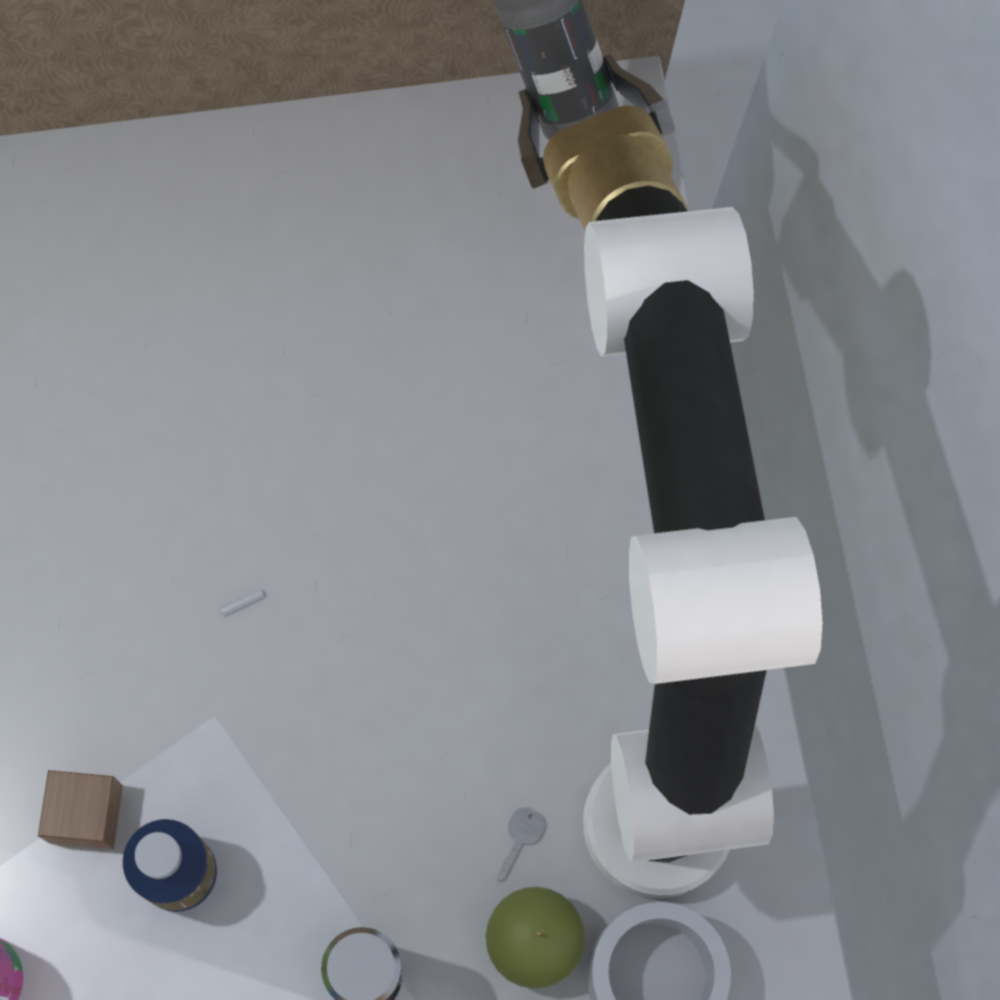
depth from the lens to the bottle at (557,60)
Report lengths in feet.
Maybe 4.6ft.
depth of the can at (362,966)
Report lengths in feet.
Maybe 4.2ft.
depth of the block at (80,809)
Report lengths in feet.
Maybe 4.5ft.
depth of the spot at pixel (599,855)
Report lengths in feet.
Maybe 4.6ft.
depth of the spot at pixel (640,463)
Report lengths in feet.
Maybe 5.0ft.
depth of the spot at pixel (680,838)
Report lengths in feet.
Maybe 4.0ft.
